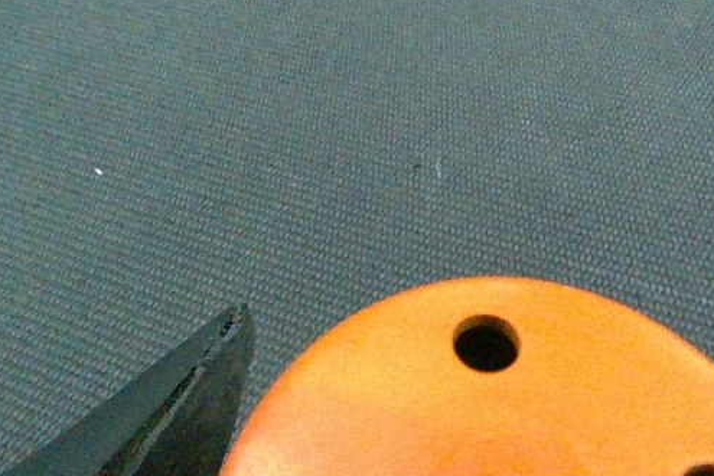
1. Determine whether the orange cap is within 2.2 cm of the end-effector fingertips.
no
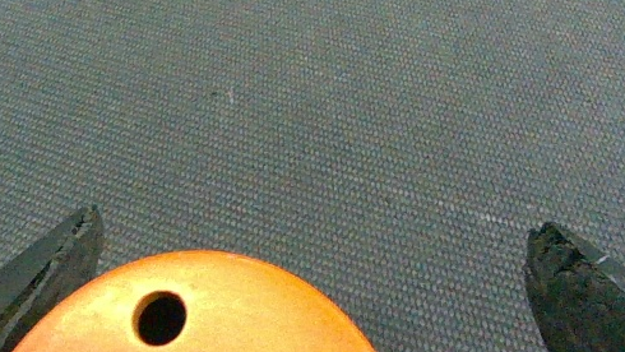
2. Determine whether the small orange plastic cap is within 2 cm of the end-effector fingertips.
no
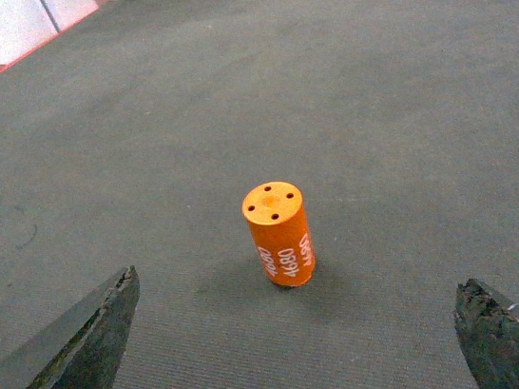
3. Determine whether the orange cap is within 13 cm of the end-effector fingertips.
no
